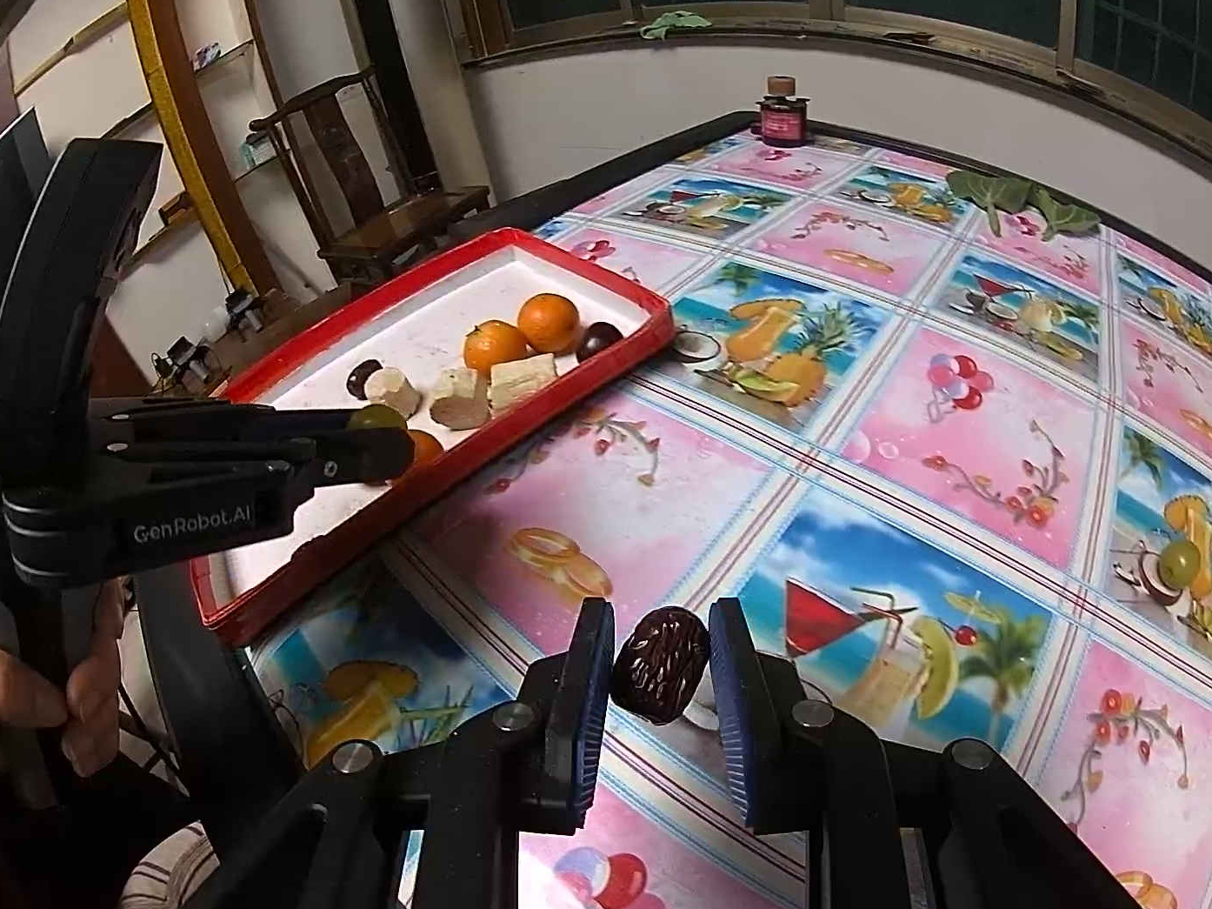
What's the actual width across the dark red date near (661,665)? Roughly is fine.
2cm

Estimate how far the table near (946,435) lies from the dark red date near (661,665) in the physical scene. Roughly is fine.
21cm

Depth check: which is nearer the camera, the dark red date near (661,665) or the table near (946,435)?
the dark red date

